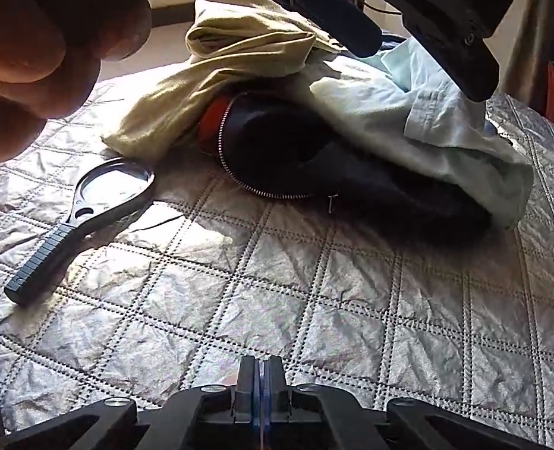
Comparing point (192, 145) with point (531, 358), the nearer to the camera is point (531, 358).
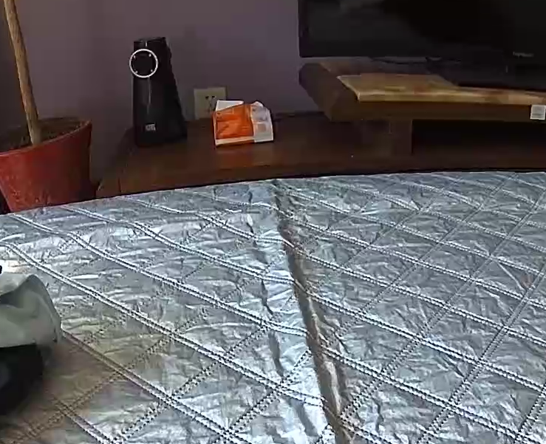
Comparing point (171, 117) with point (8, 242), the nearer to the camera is point (8, 242).
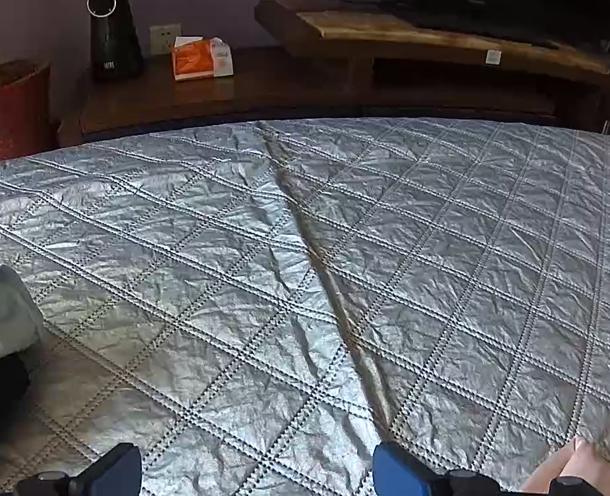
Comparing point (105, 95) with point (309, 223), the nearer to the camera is point (309, 223).
